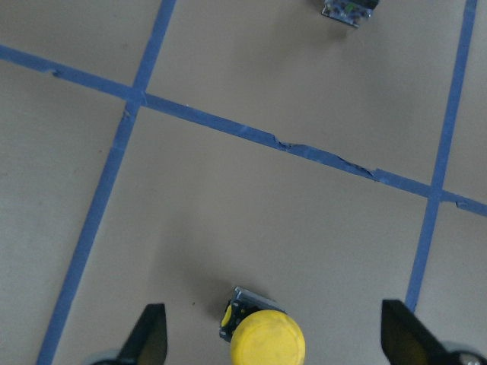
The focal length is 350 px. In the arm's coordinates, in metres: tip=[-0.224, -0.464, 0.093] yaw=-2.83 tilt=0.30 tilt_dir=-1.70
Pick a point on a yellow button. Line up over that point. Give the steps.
Yellow button: at (268, 338)
Spot straight below the gripper: (245, 283)
Gap right in the image: about 0.003 m
Gap up in the image: about -0.019 m
Image right, in the arm's axes = (cos(yaw), sin(yaw)) = (cos(-2.83), sin(-2.83)) = (-0.952, -0.307)
Image up, in the arm's axes = (-sin(yaw), cos(yaw)) = (0.307, -0.952)
Move = gap right * image right + gap up * image up = 0.003 * (-0.952, -0.307) + (-0.019) * (0.307, -0.952) = (-0.009, 0.017) m
Target = tip + move = (-0.224, -0.464) + (-0.009, 0.017) = (-0.233, -0.447) m
Length of the move = sqrt((-0.009)^2 + 0.017^2) = 0.019 m
Lined up already (within 0.02 m)? 0.019 < 0.02, so yes
